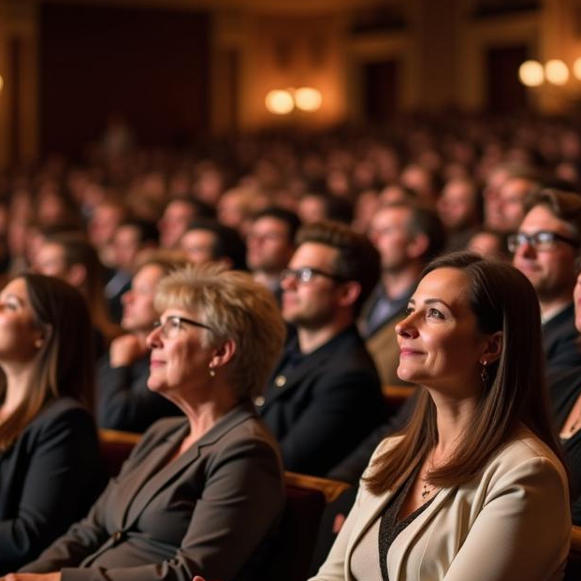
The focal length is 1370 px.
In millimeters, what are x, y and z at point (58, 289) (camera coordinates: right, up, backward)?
(-532, 2, -3144)

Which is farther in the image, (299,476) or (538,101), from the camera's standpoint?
(538,101)

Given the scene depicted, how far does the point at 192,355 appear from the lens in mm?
2669

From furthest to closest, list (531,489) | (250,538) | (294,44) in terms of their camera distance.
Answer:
(294,44)
(250,538)
(531,489)

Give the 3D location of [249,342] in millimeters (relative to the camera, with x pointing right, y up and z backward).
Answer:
(-81, -104, -2713)

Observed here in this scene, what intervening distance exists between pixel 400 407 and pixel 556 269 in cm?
52

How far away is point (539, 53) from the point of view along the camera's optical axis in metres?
15.4

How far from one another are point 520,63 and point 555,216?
42.5 feet

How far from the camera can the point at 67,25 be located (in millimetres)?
16868

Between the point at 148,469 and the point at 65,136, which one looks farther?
the point at 65,136

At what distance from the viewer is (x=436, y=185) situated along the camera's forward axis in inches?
250

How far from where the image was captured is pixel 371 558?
2.15 m

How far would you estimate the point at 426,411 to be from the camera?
220 cm

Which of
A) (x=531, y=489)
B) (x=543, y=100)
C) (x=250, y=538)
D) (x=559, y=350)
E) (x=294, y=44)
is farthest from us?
(x=294, y=44)

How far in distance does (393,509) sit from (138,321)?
1.79 metres

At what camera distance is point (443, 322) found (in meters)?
2.10

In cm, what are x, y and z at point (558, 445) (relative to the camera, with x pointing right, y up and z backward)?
(40, -23, -206)

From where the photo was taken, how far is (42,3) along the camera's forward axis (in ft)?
54.6

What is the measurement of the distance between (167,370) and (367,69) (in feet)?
51.1

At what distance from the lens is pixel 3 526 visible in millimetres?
2865

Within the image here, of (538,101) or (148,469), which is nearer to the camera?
(148,469)

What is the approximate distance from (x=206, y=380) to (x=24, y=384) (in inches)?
24.8

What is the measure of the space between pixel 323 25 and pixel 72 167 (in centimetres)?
509
